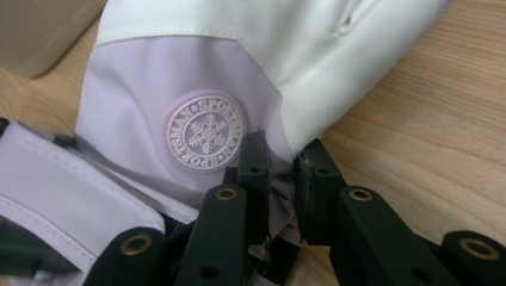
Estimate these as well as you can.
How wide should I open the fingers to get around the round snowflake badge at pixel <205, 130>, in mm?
26mm.
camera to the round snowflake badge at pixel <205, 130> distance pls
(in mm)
88mm.
